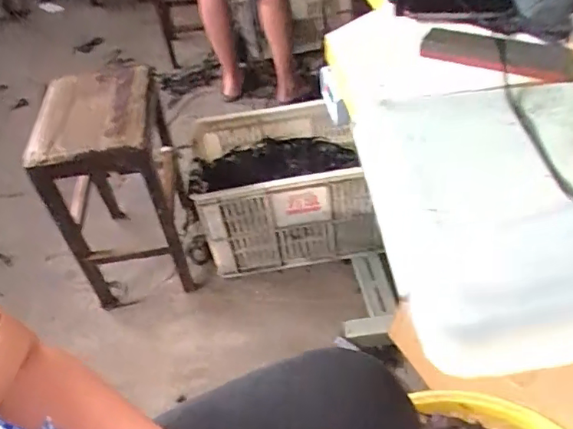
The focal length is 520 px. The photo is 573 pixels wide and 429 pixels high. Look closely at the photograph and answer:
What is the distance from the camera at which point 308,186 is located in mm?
1297

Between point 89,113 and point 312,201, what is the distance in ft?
2.169

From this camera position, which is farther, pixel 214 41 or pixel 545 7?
pixel 214 41

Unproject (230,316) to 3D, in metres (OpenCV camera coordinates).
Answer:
(-0.159, 0.287, 1.456)

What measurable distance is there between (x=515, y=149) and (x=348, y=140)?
755 millimetres

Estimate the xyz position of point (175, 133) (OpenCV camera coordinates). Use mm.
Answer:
(-512, -372, 2369)

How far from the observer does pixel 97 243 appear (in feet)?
5.718

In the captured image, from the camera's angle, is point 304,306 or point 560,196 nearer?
point 560,196

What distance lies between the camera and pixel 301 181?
1.289 m

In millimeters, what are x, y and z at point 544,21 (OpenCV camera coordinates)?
(392, -294, 784)

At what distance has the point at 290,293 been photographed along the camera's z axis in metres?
1.447

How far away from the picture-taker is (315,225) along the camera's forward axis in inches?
55.57

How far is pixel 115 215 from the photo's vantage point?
1.850 meters

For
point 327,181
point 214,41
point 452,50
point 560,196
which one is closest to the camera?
point 452,50

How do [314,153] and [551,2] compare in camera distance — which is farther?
[314,153]

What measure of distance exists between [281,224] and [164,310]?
1.378 ft

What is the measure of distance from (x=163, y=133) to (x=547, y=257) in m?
1.232

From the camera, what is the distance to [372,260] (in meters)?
1.486

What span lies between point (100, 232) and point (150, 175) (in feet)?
2.089

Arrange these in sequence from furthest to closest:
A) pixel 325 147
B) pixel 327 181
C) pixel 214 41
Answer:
pixel 214 41 → pixel 325 147 → pixel 327 181

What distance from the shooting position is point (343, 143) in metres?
1.593

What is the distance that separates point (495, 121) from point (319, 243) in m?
0.780

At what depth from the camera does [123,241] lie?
5.738ft
